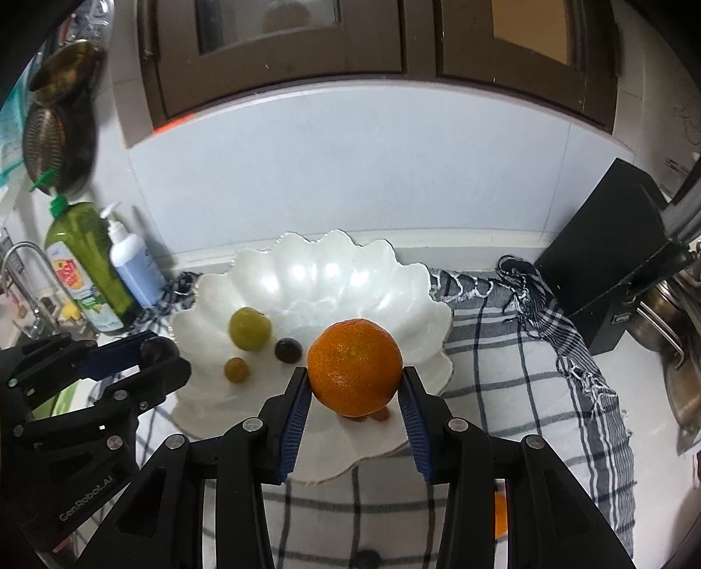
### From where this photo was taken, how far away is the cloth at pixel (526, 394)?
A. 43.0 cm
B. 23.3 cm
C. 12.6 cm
B. 23.3 cm

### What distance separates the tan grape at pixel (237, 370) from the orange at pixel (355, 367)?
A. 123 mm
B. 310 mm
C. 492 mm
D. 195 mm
D. 195 mm

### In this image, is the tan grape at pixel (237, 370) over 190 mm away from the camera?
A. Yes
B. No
A. Yes

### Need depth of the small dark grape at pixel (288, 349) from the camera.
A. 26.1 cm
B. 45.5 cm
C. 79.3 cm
A. 26.1 cm

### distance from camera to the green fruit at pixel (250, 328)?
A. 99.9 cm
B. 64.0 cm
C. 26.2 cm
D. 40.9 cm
C. 26.2 cm

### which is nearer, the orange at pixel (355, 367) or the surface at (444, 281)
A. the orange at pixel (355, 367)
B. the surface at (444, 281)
A. the orange at pixel (355, 367)

